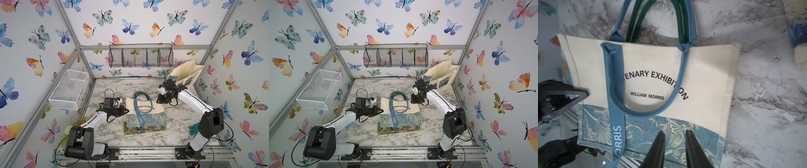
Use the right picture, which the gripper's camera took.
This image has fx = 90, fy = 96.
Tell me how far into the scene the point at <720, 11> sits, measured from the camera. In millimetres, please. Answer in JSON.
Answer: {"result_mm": 186}
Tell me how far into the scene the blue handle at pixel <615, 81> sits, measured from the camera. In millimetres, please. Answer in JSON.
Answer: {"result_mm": 200}
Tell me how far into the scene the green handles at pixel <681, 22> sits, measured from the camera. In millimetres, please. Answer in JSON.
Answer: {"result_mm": 207}
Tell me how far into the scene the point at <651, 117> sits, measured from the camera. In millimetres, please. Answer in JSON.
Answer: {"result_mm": 210}
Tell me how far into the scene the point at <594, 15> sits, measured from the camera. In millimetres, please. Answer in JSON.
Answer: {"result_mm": 321}
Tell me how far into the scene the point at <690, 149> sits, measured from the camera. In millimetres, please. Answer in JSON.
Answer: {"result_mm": 73}
